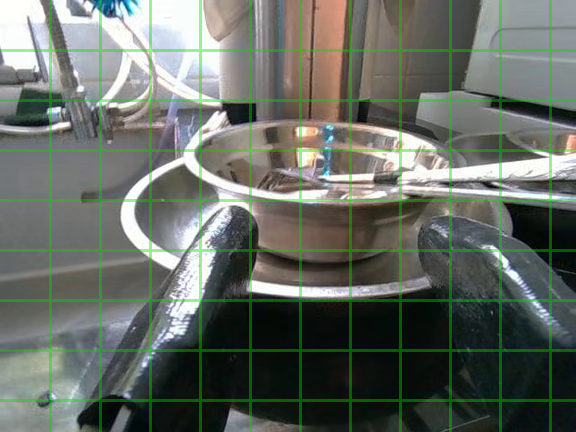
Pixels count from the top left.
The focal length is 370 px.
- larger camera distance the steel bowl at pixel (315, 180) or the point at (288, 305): The steel bowl at pixel (315, 180).
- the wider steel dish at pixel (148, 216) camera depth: 18 cm.
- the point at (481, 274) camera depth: 7 cm.
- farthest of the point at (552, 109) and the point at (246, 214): The point at (552, 109).
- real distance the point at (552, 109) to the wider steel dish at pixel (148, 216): 48 cm.
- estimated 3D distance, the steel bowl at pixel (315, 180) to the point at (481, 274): 15 cm.
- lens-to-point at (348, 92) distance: 36 cm.
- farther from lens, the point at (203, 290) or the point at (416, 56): The point at (416, 56).
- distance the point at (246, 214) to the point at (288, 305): 4 cm.
